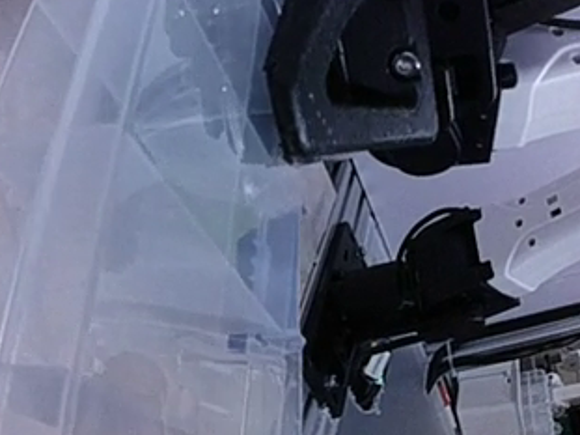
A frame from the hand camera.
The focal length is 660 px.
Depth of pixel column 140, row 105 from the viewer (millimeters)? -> The camera is 74 millimeters from pixel column 140, row 105.
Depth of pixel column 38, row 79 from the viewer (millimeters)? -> The camera is 72 millimeters from pixel column 38, row 79.
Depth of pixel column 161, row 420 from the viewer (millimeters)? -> The camera is 76 millimeters from pixel column 161, row 420.
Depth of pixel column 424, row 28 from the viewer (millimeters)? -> The camera is 158 millimeters from pixel column 424, row 28.
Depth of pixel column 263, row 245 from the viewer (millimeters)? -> The camera is 110 millimeters from pixel column 263, row 245.
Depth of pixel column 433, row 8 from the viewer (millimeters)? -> The camera is 168 millimeters from pixel column 433, row 8.
